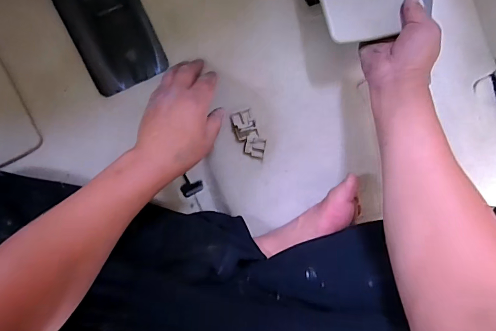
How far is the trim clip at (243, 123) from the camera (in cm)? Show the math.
Opposite edges: (234, 112), (244, 141)
Physical span ≈ 4.4 cm
Apparent span = √((244 − 234)² + (141 − 112)²) = 31 px
Focal length ≈ 340 px
Distance = focal length × physical span / apparent span = 340 × 4.4 / 31 = 48.3 cm
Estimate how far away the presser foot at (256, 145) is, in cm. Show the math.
Opposite edges: (257, 135), (252, 157)
Physical span ≈ 3.3 cm
Apparent span = √((257 − 252)² + (157 − 135)²) = 23 px
Distance = focal length × physical span / apparent span = 340 × 3.3 / 23 = 48.8 cm
